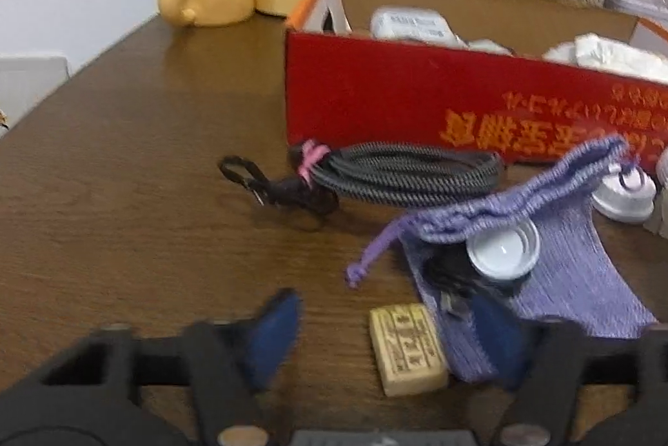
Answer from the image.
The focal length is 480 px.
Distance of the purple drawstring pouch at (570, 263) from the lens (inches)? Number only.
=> 8.1
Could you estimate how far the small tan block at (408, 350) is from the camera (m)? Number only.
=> 0.157
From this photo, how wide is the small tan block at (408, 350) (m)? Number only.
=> 0.023
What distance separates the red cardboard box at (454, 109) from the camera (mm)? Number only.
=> 259
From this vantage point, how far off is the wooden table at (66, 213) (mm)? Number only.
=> 208
